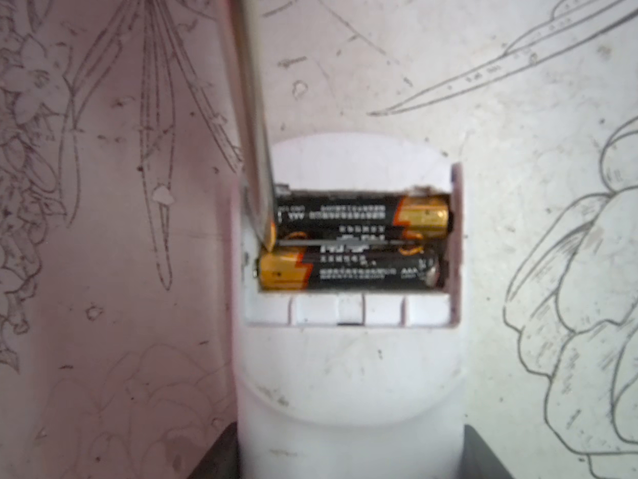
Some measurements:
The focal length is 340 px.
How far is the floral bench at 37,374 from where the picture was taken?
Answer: 106 mm from the camera.
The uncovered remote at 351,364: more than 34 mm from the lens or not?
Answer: Yes
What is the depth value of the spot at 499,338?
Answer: Somewhere near 91 mm.
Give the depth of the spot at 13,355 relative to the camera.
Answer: About 107 mm from the camera.
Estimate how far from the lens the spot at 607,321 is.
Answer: Estimated at 88 mm.
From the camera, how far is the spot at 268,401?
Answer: Somewhere near 79 mm.
